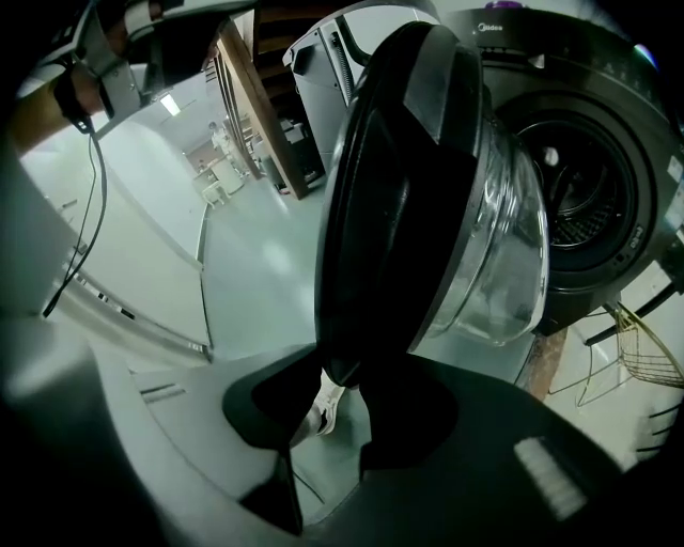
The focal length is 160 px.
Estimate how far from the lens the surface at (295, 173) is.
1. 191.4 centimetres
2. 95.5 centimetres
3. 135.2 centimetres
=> 3
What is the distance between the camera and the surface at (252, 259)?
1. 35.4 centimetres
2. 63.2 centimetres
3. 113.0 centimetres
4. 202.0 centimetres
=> 3
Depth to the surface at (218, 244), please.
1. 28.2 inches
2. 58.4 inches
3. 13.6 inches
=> 2
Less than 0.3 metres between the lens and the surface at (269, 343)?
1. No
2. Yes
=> 1
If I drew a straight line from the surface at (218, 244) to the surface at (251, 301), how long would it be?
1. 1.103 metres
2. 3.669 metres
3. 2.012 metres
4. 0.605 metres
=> 1
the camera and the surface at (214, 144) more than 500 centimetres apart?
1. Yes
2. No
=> 2
